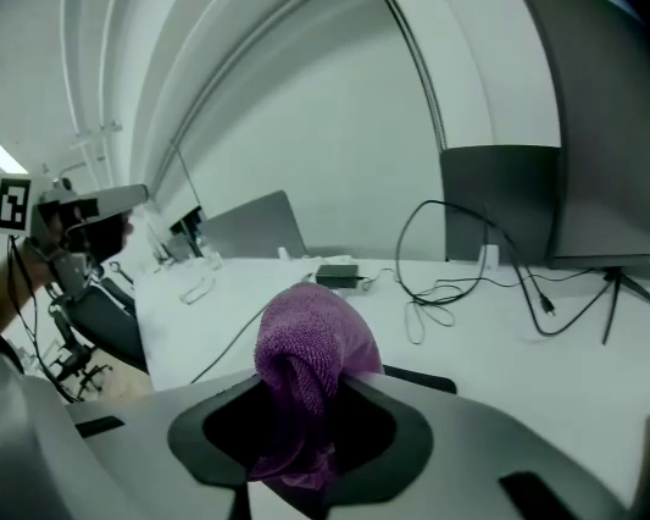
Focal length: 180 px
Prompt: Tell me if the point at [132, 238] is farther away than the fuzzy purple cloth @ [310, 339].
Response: yes

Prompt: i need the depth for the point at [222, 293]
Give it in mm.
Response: 598 mm

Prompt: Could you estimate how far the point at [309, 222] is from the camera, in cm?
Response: 91.0 cm

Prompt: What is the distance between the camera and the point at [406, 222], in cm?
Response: 66.7 cm

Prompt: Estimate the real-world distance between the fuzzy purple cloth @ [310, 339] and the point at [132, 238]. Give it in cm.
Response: 366.5 cm

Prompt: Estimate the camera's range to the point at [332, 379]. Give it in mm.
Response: 76 mm

